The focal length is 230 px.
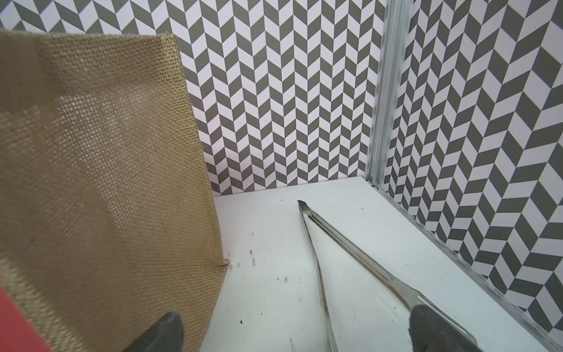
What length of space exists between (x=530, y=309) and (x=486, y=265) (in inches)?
2.48

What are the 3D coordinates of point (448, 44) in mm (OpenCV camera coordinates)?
(254, -188, 370)

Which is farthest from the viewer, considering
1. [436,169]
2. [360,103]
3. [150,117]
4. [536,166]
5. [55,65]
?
[360,103]

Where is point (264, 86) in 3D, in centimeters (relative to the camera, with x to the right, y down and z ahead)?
(-3.3, -15.9, 44.9)

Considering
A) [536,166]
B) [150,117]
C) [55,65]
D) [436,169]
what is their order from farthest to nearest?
[436,169] → [536,166] → [150,117] → [55,65]

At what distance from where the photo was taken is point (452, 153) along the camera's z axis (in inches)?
14.92

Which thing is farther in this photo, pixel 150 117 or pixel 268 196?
pixel 268 196

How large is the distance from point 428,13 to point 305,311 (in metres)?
0.47

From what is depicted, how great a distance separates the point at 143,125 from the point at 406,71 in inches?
18.86

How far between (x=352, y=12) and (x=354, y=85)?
116 millimetres

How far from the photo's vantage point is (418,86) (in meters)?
0.44

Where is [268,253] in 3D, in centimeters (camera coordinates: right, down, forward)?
(-1.9, 10.5, 32.5)

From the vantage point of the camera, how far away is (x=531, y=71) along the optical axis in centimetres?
26.8

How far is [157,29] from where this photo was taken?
0.38 m

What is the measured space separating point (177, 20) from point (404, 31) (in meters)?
0.41

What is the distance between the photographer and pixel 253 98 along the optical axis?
0.45m

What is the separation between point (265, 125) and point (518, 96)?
36.9cm

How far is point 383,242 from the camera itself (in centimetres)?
35.1

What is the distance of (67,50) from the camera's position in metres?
0.12

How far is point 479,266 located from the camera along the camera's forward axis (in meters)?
0.35

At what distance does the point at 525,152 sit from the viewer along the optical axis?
0.922 feet

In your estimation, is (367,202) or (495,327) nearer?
(495,327)

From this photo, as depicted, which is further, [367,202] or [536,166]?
[367,202]
